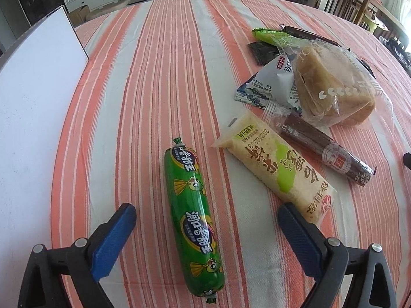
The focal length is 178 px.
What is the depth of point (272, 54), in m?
0.170
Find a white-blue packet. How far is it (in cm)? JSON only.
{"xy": [267, 83], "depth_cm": 12.7}
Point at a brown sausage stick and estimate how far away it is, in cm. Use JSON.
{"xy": [327, 152], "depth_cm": 11.6}
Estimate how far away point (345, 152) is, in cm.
11.1
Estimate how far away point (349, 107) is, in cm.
11.0
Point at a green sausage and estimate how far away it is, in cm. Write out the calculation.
Location: (193, 224)
Edges: (173, 225), (211, 217)
Span in the image = √((211 − 173)² + (225 − 217)²) = 39 px
Real span ≈ 2.1 cm
Depth = focal length × real span / span in the image = 178 × 2.1 / 39 = 9.6 cm
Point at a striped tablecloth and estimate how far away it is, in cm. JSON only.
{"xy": [152, 77], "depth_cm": 16.4}
